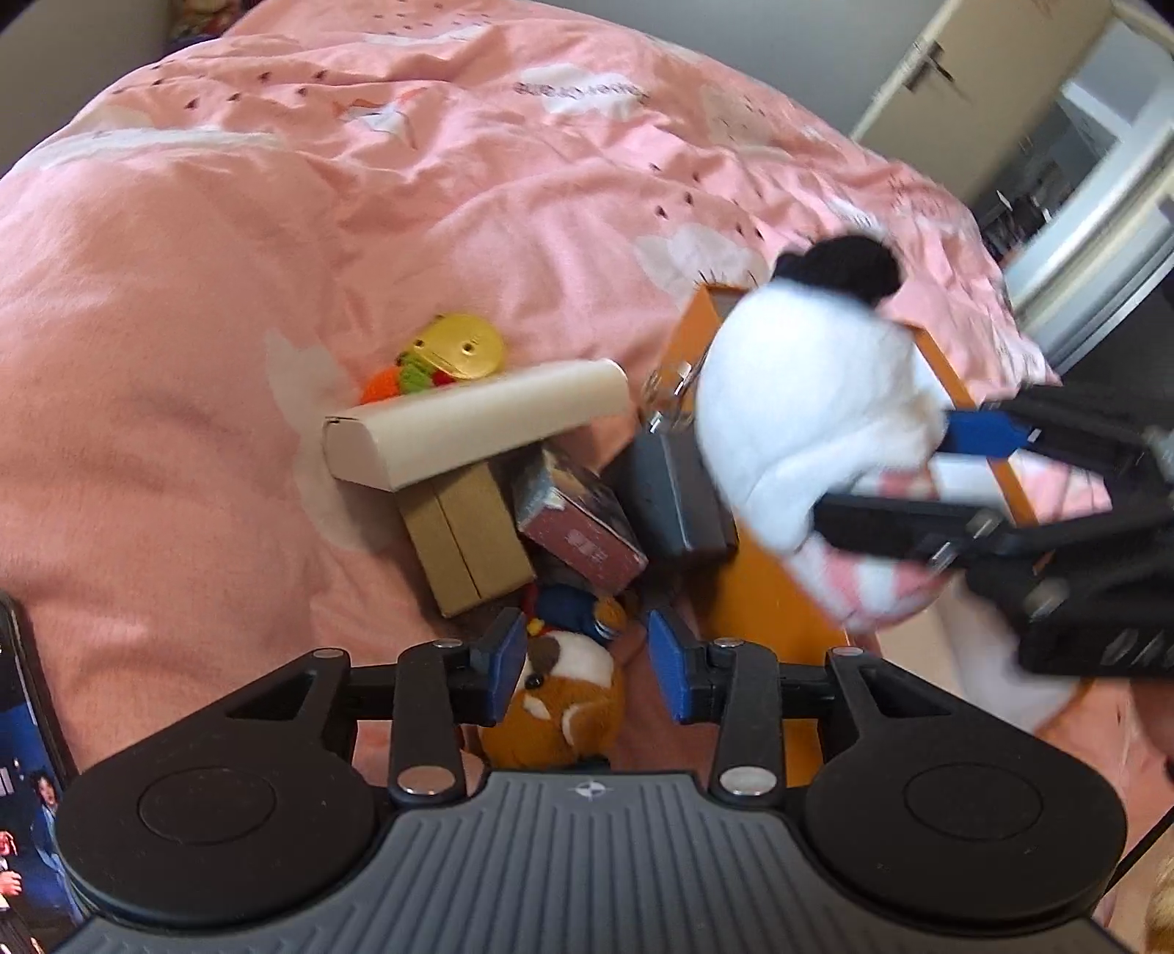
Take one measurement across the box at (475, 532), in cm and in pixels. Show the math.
Physical span ≈ 4.2 cm
Endpoints: (419, 556), (512, 517)
Span in the image = √((512 - 419)² + (556 - 517)²) = 101 px
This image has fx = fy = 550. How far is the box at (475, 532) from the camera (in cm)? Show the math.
Depth = focal length × physical span / span in the image = 550 × 4.2 / 101 = 22.9 cm
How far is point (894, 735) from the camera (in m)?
0.061
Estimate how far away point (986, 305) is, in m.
0.821
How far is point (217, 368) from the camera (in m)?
0.164
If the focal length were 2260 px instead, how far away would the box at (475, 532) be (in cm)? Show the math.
Depth = focal length × physical span / span in the image = 2260 × 4.2 / 101 = 94.0 cm
